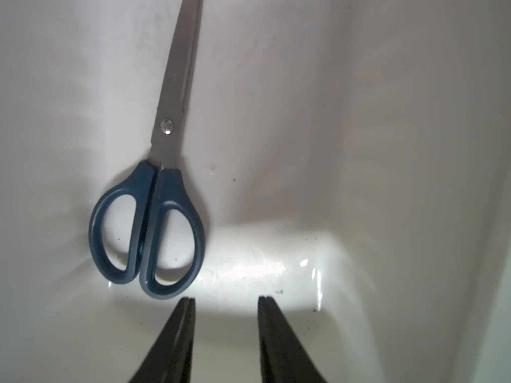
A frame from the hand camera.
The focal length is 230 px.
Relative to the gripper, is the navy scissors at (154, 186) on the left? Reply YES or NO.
YES
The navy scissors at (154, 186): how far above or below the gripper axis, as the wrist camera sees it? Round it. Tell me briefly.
Just 3 centimeters up.
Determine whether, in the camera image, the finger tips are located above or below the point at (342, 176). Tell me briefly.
The finger tips appear below the point at (342, 176) in the camera image.
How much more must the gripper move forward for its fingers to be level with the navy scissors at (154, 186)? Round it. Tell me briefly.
The navy scissors at (154, 186): 5 centimeters.
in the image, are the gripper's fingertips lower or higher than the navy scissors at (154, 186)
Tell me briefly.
The gripper's fingertips are lower in the image.
